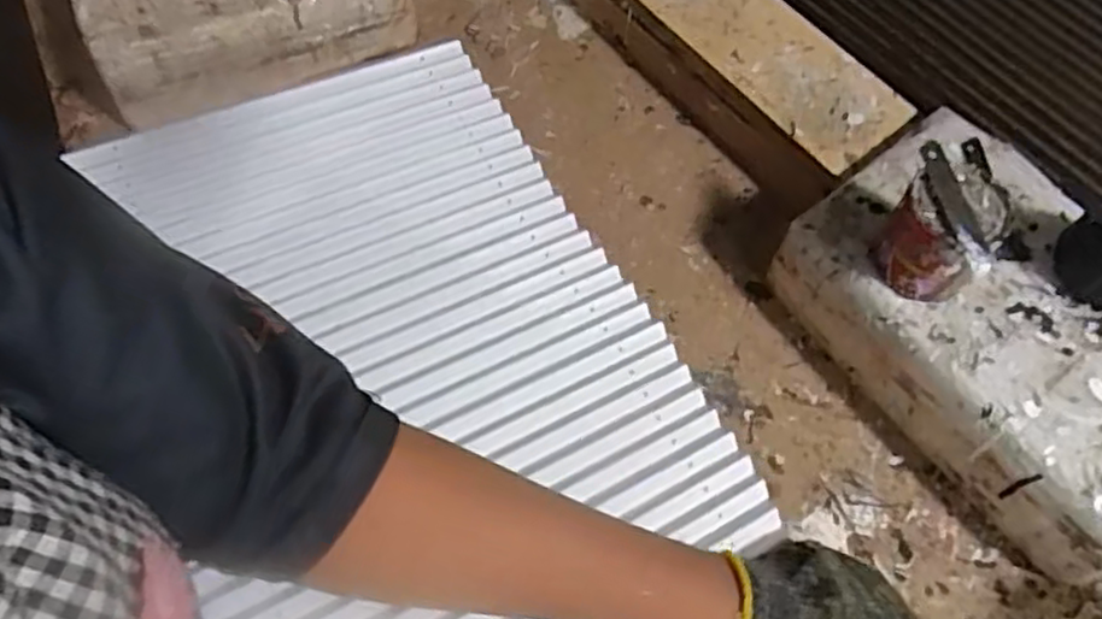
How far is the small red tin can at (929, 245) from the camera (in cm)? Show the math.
Endpoints: (978, 173), (894, 294)
Physical size ≈ 9.4 cm
Apparent size = √((978 - 894)² + (294 - 173)²) = 147 px
Focal length ≈ 810 px
Distance = focal length × physical size / apparent size = 810 × 9.4 / 147 = 51.8 cm
